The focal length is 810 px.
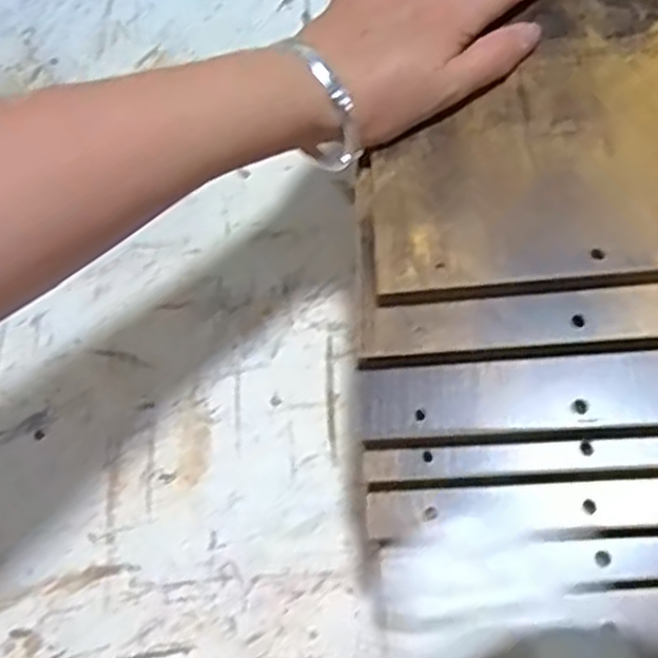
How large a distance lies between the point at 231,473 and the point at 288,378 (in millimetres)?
56

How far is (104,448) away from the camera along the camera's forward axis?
0.46 metres

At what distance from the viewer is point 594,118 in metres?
0.34

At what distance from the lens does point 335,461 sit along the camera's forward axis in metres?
0.44

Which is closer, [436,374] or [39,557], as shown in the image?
[436,374]

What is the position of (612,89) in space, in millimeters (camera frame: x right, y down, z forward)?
(129, -108, 347)

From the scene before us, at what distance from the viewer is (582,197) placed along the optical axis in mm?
330

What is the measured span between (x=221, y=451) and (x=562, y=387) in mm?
197

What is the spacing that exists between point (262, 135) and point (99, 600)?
0.25 m

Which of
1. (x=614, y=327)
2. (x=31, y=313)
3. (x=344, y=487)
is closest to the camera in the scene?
(x=614, y=327)

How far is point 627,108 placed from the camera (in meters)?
0.34

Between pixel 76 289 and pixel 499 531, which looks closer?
pixel 499 531

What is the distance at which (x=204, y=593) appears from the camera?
16.82 inches

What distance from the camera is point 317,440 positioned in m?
0.44

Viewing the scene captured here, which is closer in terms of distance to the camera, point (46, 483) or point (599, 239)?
point (599, 239)

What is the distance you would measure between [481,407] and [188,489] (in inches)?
7.12

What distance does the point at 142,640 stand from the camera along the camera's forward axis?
1.396 ft

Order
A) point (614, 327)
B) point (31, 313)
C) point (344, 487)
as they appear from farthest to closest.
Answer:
point (31, 313) > point (344, 487) > point (614, 327)

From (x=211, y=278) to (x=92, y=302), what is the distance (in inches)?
2.85

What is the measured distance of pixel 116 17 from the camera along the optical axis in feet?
1.94

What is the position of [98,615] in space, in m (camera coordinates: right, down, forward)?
(-0.107, 0.132, 0.434)

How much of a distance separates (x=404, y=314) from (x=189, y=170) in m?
0.10

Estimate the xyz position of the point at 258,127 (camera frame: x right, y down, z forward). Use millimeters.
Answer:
(-27, -78, 308)
